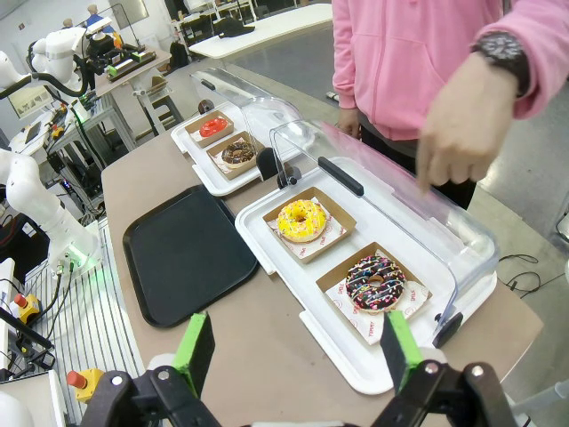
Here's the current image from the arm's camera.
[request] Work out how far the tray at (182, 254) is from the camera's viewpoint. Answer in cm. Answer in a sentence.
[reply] The tray at (182, 254) is at a depth of 66.7 cm.
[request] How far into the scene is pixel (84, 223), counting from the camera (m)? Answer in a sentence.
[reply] From the viewpoint of this photo, pixel (84, 223) is 2.223 m away.
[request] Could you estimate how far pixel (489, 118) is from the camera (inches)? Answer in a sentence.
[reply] From where the picture was taken, pixel (489, 118) is about 10.2 in away.
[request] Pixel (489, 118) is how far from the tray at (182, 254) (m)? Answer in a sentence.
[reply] The straight-line distance between the tray at (182, 254) and pixel (489, 118) is 0.612 m.
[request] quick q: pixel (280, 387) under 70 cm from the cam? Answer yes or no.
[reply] yes
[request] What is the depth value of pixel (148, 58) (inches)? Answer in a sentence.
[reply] The camera is separated from pixel (148, 58) by 69.2 in.
